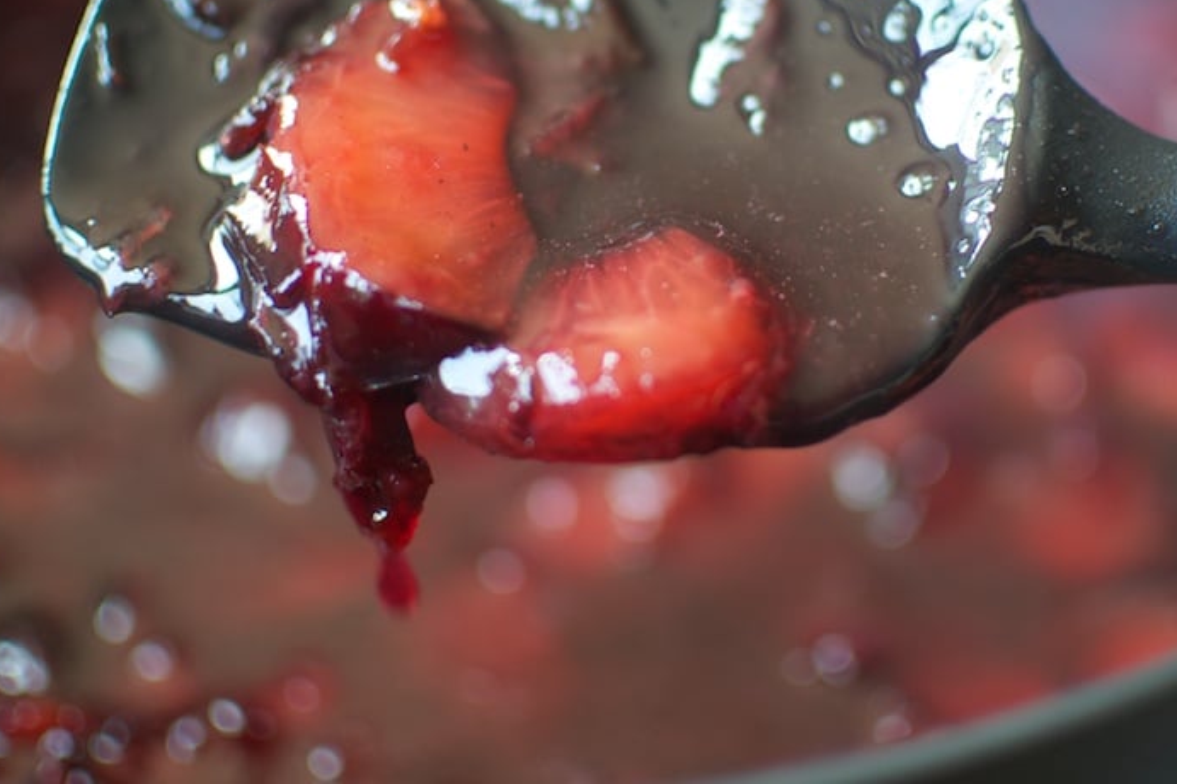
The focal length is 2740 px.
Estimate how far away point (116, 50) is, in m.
0.25
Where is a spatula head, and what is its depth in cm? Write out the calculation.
Position in the image: (707, 126)
Edges: (87, 14), (1016, 106)
Apparent size = sqrt((1016 - 87)^2 + (106 - 14)^2) = 934 px
True size ≈ 8.6 cm
Distance from the camera = focal length * true size / apparent size = 2740 * 8.6 / 934 = 25.2 cm
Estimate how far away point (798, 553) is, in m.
0.32
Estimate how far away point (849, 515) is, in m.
0.32
